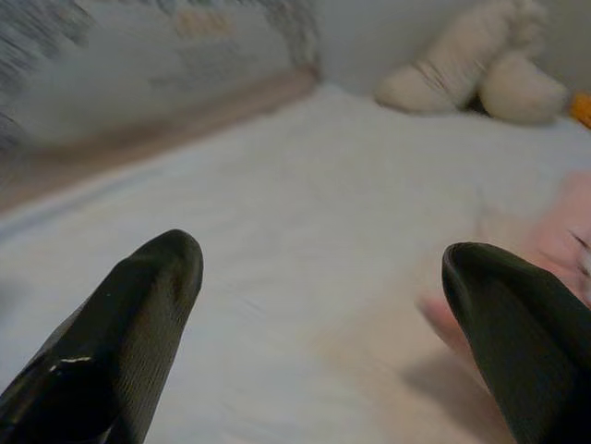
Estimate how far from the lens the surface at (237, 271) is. 16.1 inches
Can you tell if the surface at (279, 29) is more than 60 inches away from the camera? no
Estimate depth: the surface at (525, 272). 3.0 inches
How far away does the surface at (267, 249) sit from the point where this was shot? 17.5 inches
